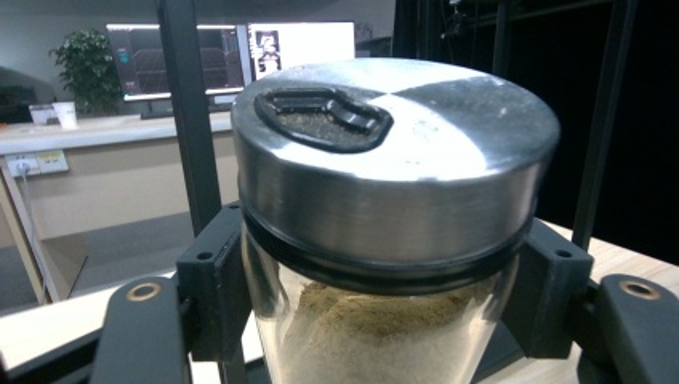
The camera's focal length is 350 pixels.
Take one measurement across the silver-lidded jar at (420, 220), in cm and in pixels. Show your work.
Real size: about 5.4 cm
Edges: (245, 220), (529, 220)
Size in pixels = 529 - 245 = 284 px
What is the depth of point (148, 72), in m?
1.427
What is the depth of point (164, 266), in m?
1.573
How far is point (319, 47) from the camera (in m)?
1.613
